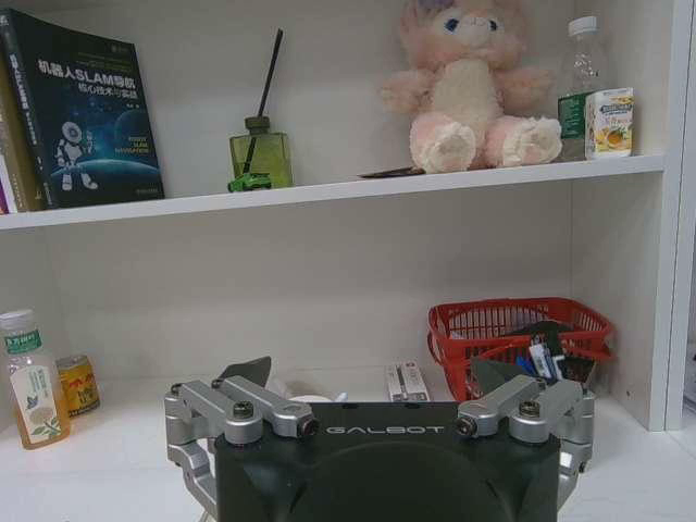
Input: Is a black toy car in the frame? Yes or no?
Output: No.
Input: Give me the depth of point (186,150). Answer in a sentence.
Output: Seen from the camera, point (186,150) lies at a depth of 74.6 centimeters.
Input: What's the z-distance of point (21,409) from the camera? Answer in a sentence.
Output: From the look of it, point (21,409) is 60.8 centimeters from the camera.
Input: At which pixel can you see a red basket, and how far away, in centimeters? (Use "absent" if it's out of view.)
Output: (510,325), 75.7 centimeters
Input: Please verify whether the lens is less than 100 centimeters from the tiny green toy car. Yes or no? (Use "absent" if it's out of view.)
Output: Yes.
